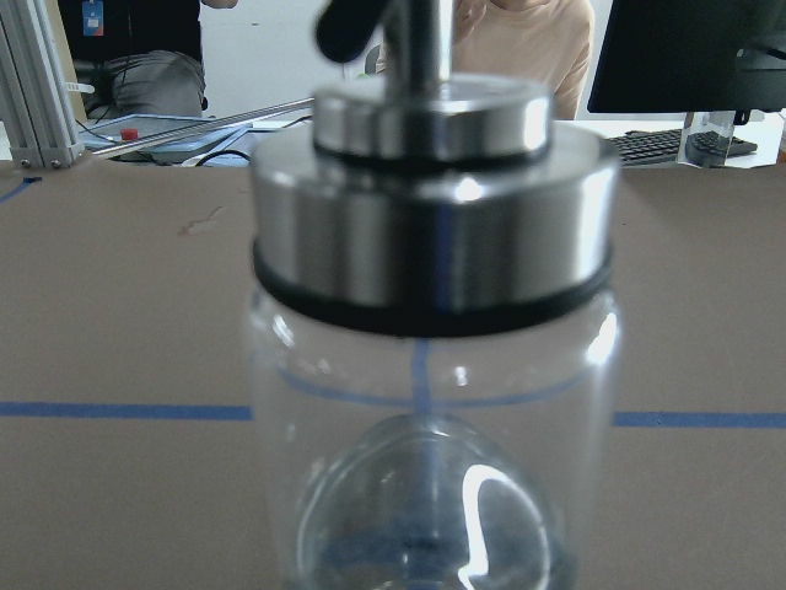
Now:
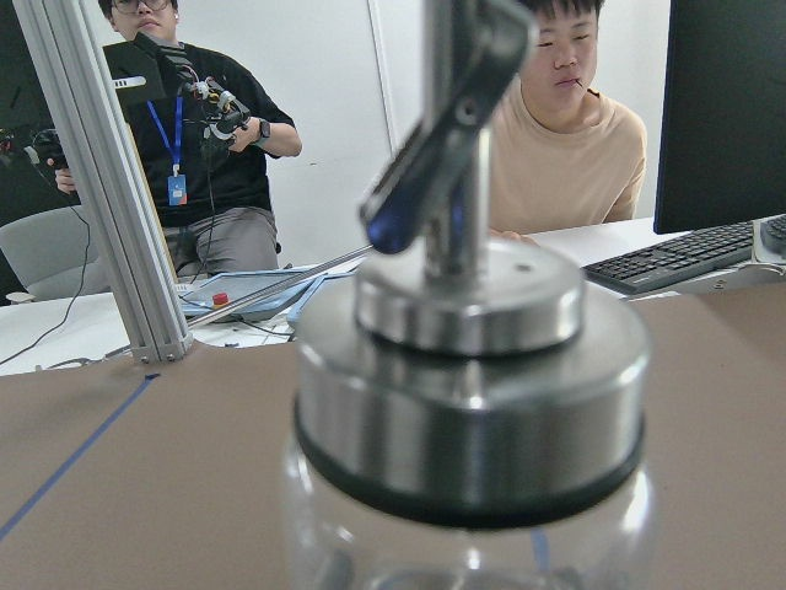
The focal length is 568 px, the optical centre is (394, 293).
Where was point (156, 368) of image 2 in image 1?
[38, 172]
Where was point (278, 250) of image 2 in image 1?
[204, 105]
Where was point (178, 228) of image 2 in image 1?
[92, 62]
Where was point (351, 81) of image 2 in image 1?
out of view
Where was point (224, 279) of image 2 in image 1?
[137, 120]
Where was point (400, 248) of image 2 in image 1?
moved
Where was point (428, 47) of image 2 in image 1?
out of view
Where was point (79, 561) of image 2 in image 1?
out of view
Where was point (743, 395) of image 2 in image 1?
[638, 249]
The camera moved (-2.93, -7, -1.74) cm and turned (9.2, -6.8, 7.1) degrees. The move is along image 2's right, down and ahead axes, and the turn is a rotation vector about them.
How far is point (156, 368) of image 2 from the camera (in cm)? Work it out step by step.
Same point in image 1: (38, 172)
Lens distortion: small
Corrected for the turn = (38, 172) rotated by (-9.2, 6.8, -7.1) degrees = (124, 307)
Disparity in y = 307 - 368 = -61 px
Pixels from centre = 307 - 293 = 14 px
Depth = (focal length * move down - pixels from centre * move ahead) / disparity = (568 * (-7) - 14 * (-1.74)) / (-61) = (-3976 - (-24.36)) / (-61) = -3951.64 / (-61) = 64.8 cm
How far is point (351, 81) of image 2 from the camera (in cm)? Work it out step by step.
Same point in image 1: out of view, so can't triangulate
Depth by eye ~ 236.3 cm
